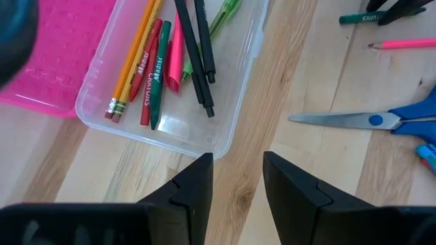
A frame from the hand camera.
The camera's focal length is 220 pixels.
forward distance from fingertips along the approach axis to the yellow pencil at (x=131, y=57): 5.0 in
end effector approach distance the green crayon at (x=159, y=71): 4.5 in
lateral move to align with the yellow pencil at (x=131, y=57): left: 3.8 in
side shift to align with the green crayon at (x=159, y=71): left: 2.6 in
the yellow pencil at (x=131, y=57) height off gripper centerline, wrist view: up: 1.7 in
